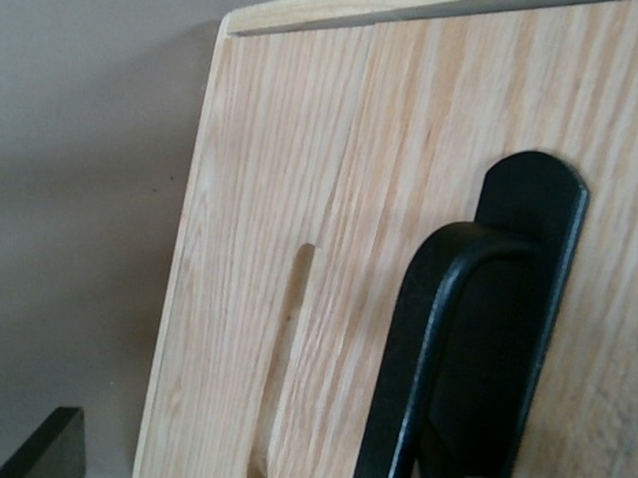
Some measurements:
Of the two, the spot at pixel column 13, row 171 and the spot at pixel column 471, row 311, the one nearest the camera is the spot at pixel column 471, row 311.
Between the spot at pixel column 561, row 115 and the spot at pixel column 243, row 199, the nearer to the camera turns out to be the spot at pixel column 561, row 115.
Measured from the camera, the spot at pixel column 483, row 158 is 6.6 in away.
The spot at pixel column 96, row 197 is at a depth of 12.8 in.
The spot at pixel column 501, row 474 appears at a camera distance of 5.9 in.
